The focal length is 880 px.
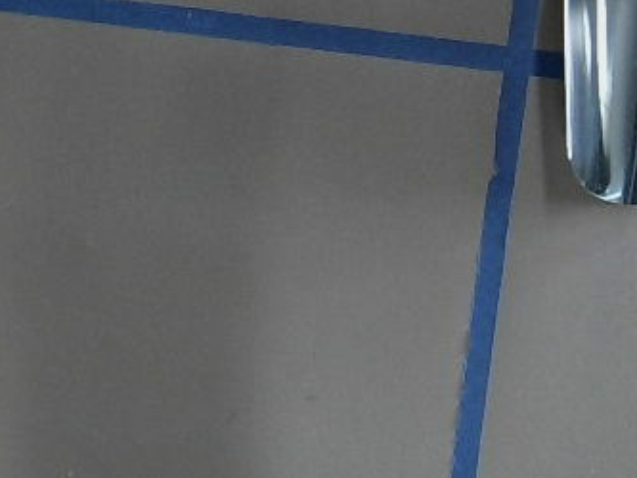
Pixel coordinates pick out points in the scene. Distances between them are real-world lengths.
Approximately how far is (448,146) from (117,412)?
6.49 inches

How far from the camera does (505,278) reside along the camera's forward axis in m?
0.340

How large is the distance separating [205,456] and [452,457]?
0.316ft

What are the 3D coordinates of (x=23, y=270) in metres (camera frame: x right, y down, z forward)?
(-0.114, 0.012, 0.346)

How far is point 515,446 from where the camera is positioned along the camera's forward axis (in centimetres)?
34.2

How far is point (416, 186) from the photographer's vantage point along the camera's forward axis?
0.340 m

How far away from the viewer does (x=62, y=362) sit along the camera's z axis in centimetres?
34.6

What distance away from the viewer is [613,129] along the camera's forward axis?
0.325m

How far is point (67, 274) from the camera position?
34.5cm

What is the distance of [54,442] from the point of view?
34.7 cm

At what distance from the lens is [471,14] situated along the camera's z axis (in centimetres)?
33.8

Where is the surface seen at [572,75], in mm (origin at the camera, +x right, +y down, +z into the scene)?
(94, -61, 326)

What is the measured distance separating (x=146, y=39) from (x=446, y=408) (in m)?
0.183

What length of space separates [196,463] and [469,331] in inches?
4.67

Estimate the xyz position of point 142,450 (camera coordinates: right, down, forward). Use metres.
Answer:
(-0.069, 0.083, 0.346)

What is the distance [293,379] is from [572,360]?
10.9 centimetres

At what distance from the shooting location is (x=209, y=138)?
0.342 meters

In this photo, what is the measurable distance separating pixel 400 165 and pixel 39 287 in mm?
147
